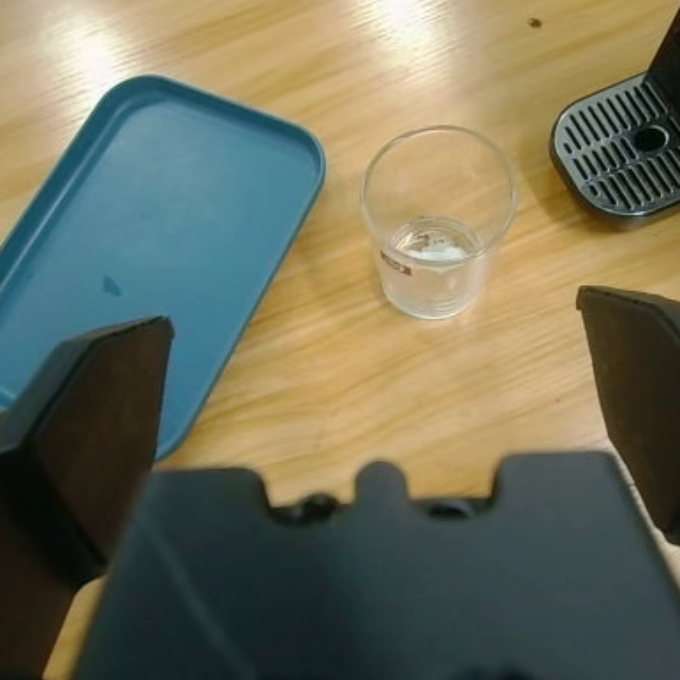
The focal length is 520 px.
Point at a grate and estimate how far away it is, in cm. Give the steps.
Location: (633, 161)
Edge pixels: (588, 98), (666, 209)
Size in pixels = √((666 - 588)² + (209 - 98)²) = 136 px
Real size ≈ 8.2 cm
Distance = focal length × real size / size in pixels = 520 × 8.2 / 136 = 31.4 cm
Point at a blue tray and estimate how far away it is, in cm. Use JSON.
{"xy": [171, 210], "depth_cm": 34.2}
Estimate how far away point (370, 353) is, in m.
0.308
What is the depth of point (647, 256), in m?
0.310
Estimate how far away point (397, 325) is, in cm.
31.1
